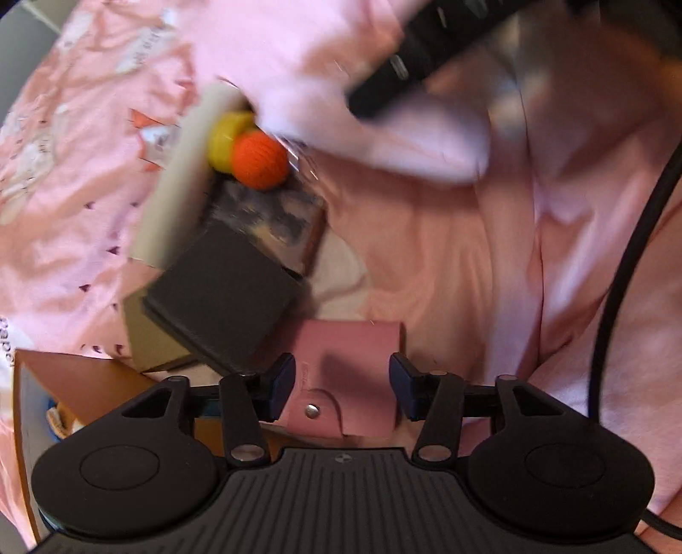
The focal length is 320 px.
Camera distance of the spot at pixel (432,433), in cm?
6.7
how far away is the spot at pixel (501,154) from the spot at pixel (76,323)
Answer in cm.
41.6
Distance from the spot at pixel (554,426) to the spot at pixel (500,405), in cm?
2.0
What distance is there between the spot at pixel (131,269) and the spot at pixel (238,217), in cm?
12.3
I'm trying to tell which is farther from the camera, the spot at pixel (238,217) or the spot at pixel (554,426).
spot at pixel (238,217)
